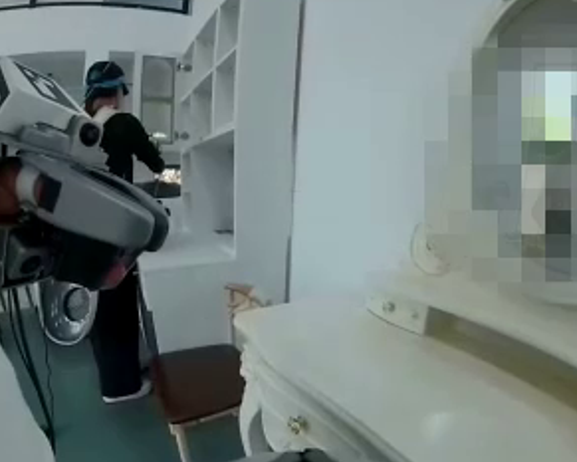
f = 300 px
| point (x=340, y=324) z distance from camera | 62.4 cm. |
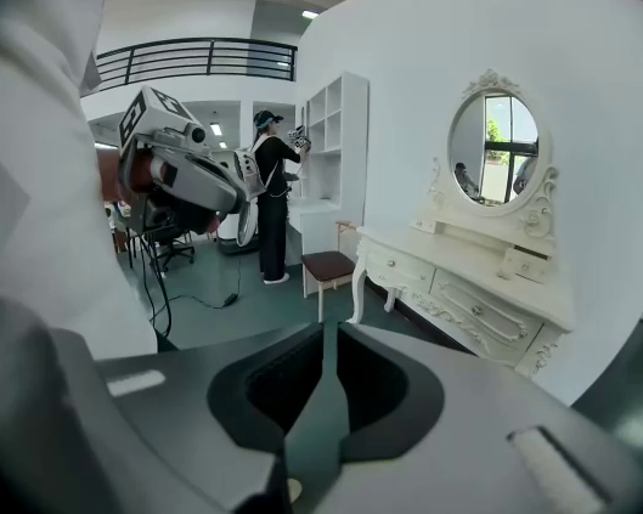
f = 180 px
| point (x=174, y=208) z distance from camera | 17.6 cm. |
